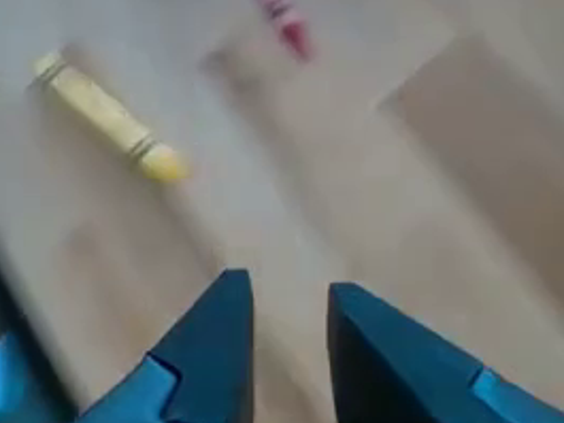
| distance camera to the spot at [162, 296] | 11.4in |
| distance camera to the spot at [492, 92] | 9.4in |
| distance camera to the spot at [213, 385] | 2.8in |
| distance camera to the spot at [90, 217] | 12.0in |
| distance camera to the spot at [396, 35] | 9.9in |
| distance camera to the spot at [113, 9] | 11.8in |
